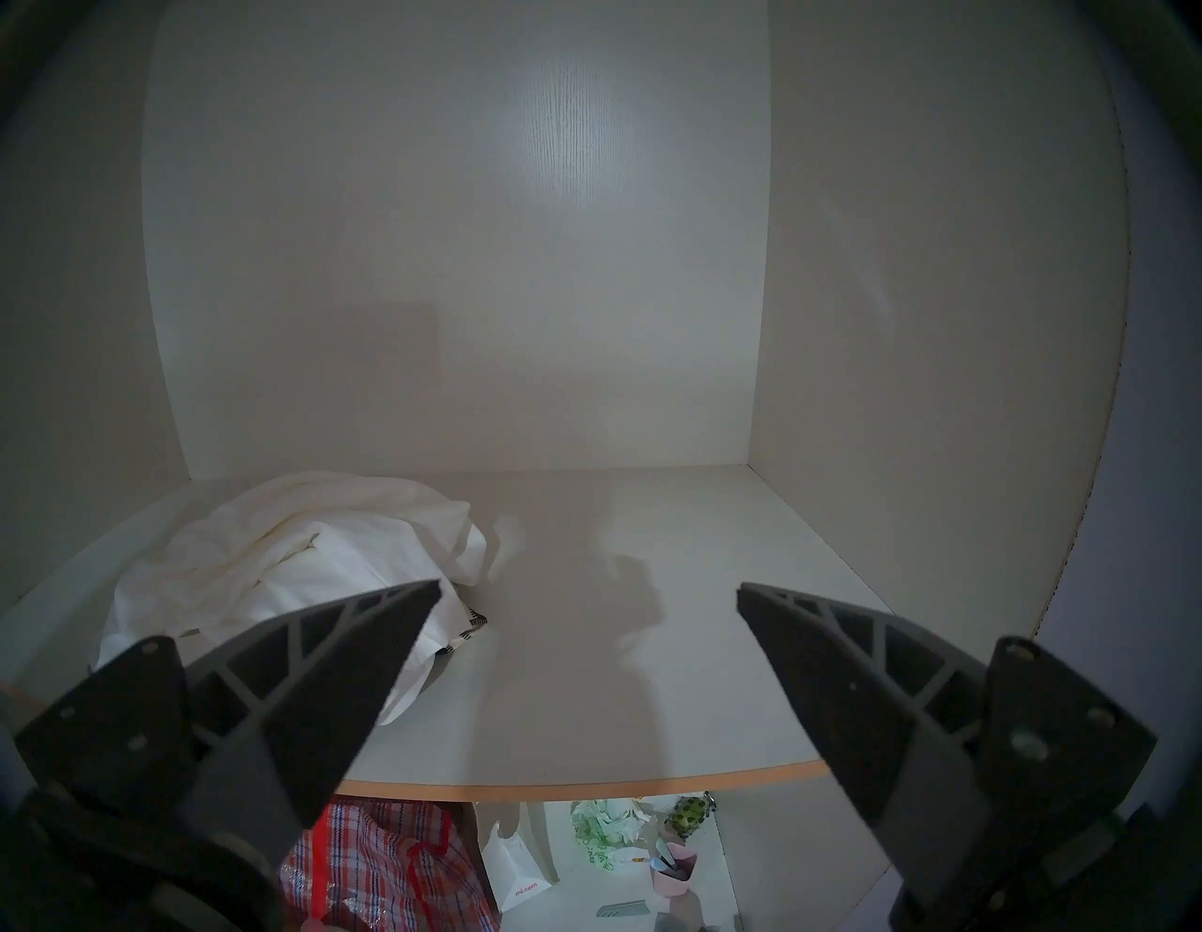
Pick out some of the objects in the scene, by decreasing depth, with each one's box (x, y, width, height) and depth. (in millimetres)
- green patterned cloth: [665, 792, 52, 49]; 771 mm
- pink cup: [650, 841, 47, 57]; 723 mm
- white paper bag: [481, 824, 70, 88]; 701 mm

